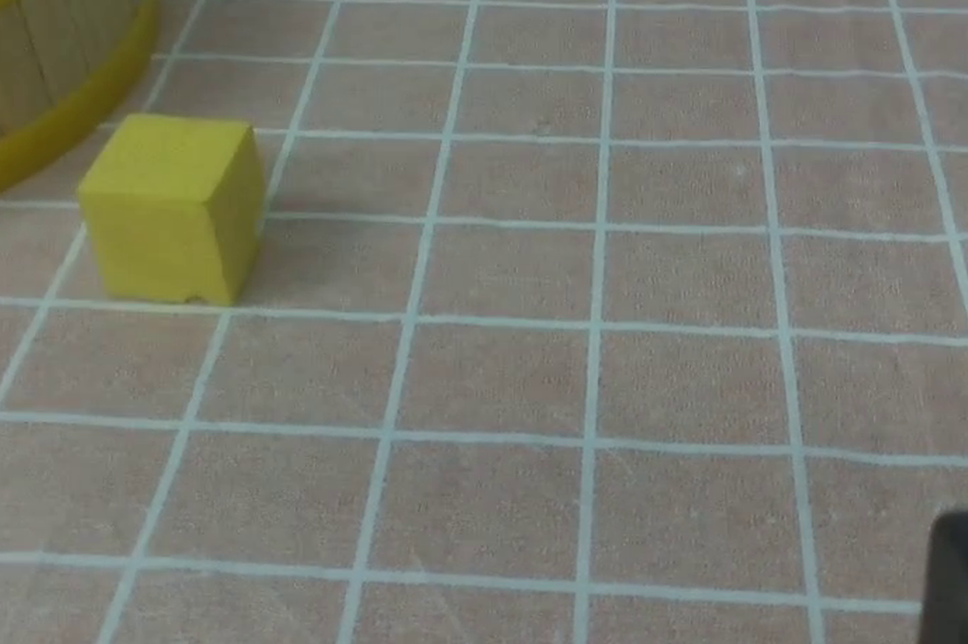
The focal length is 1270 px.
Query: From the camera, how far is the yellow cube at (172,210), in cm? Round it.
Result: 32
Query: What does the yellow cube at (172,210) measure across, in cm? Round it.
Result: 5
